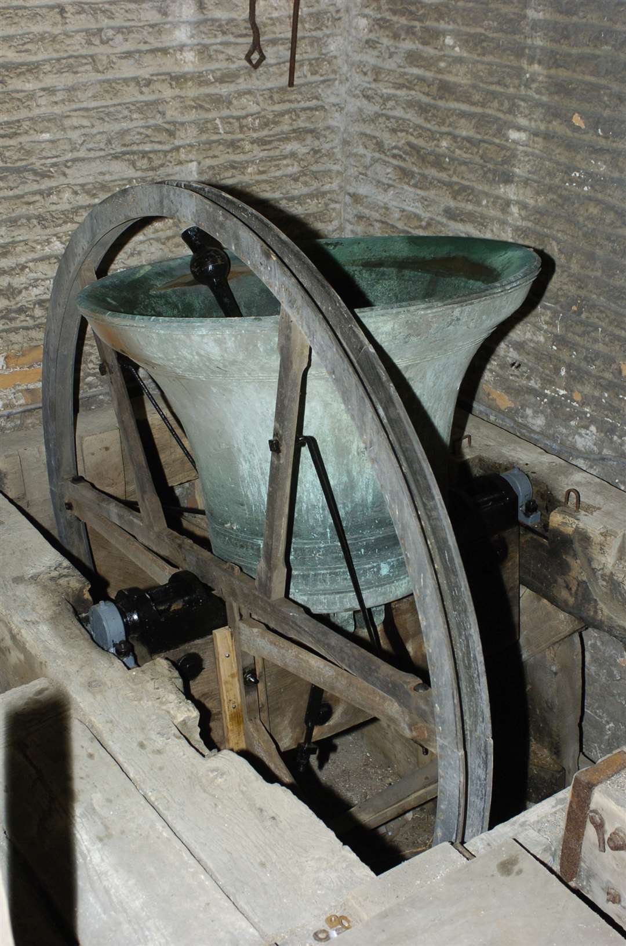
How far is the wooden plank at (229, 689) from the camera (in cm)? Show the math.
Edge pixels: (223, 628), (238, 752)
Actual size ≈ 32.6 cm
Apparent size = √((238 - 223)² + (752 - 628)²) = 125 px
Focal length ≈ 970 px
Depth = focal length × actual size / apparent size = 970 × 32.6 / 125 = 253.0 cm
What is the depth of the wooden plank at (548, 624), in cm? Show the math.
Edge pixels: (524, 587), (524, 661)
Actual size ≈ 24.8 cm
Apparent size = 661 - 587 = 74 px
Depth = focal length × actual size / apparent size = 970 × 24.8 / 74 = 325.1 cm
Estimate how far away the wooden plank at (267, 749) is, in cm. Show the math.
Edge pixels: (247, 719), (288, 786)
Actual size ≈ 20.7 cm
Apparent size = √((288 - 247)² + (786 - 719)²) = 79 px
Depth = focal length × actual size / apparent size = 970 × 20.7 / 79 = 254.2 cm
